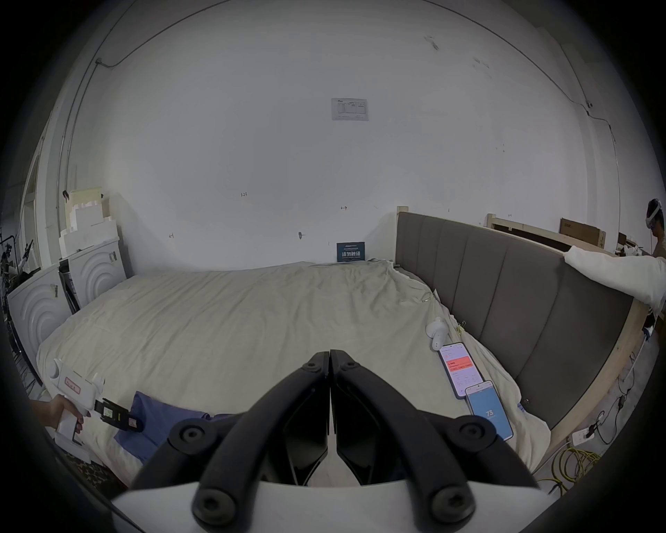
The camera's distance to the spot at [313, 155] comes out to 104.2 cm.
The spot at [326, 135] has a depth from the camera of 100.5 cm.
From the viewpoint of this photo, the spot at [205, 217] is 109.9 cm away.
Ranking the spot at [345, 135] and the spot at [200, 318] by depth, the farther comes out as the spot at [345, 135].
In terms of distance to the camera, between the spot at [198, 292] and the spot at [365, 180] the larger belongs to the spot at [365, 180].
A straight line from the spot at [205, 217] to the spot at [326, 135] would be 92.7 cm long.
